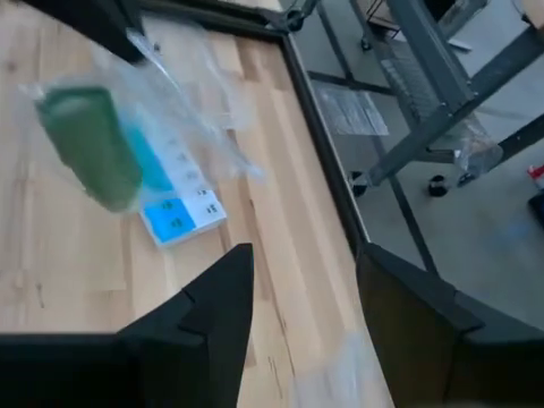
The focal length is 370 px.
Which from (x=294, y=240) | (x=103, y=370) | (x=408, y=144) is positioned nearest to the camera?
(x=103, y=370)

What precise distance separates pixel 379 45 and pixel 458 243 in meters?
1.09

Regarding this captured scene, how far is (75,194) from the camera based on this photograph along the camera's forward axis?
424 mm

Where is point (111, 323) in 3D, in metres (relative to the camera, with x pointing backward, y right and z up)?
(-0.376, -0.164, -0.122)

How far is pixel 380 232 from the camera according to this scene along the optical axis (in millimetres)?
1752

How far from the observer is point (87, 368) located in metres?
0.04

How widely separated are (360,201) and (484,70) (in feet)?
2.60

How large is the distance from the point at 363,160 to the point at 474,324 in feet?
6.50

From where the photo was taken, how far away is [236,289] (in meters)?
0.08

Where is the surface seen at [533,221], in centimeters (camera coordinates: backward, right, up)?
(-237.9, 169.6, -11.4)

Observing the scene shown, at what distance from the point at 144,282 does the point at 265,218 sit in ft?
0.61

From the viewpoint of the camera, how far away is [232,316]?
7.5cm

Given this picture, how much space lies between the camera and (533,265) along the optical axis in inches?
84.53

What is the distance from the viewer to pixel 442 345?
0.210 ft

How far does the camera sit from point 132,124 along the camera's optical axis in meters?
0.47

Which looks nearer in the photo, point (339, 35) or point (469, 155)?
point (469, 155)

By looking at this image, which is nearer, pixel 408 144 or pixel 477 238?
pixel 408 144
